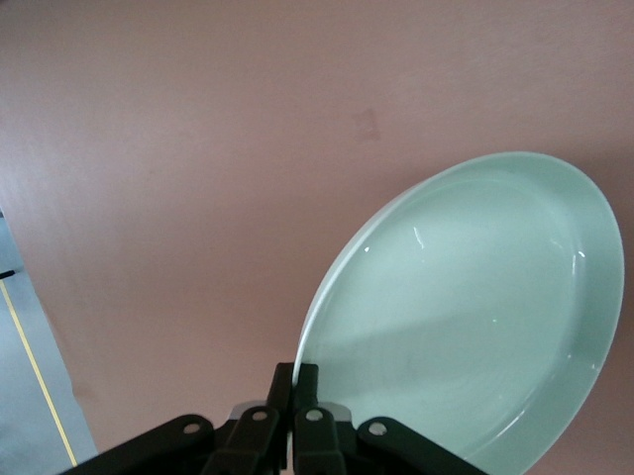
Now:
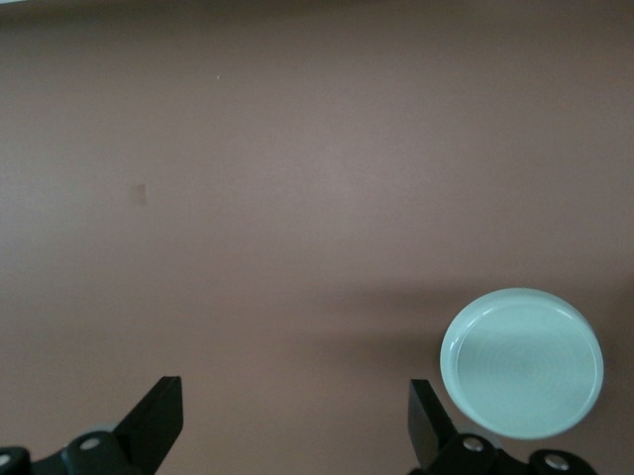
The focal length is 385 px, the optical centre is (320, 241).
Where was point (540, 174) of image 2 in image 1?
out of view
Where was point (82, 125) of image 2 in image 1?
[268, 29]
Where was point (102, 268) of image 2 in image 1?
[322, 233]
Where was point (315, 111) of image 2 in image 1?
out of view
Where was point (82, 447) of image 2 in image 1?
on the gripper
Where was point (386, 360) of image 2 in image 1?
out of view
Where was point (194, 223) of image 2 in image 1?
[465, 155]
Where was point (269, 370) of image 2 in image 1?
[602, 369]
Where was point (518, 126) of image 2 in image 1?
out of view
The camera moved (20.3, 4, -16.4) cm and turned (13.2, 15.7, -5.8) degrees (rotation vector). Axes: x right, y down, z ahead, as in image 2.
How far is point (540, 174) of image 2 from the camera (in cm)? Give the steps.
In image 1: out of view, so can't triangulate
Depth by eye: about 43.8 cm
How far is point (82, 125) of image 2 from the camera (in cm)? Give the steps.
In image 1: (268, 29)
Lens distortion: small
Corrected for the turn = (268, 29) rotated by (-13.2, -15.7, 5.8) degrees = (182, 115)
Parallax in x = 182 - 82 = 100 px
Pixels from centre = 182 - 320 = -138 px
Depth = (focal length * move right - pixels from centre * move ahead) / parallax = (385 * 20.3 - (-138) * (-16.4)) / 100 = (7815.5 - 2263.2) / 100 = 5552.3 / 100 = 55.5 cm
